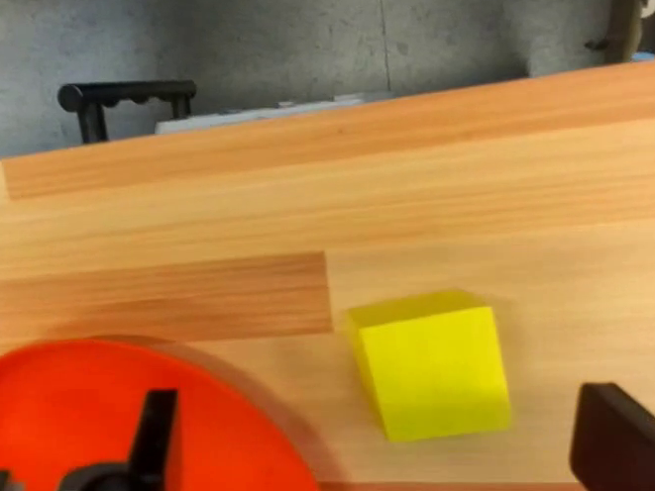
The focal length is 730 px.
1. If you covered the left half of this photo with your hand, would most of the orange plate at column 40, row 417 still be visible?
no
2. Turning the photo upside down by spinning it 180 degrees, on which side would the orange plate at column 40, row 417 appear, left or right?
right
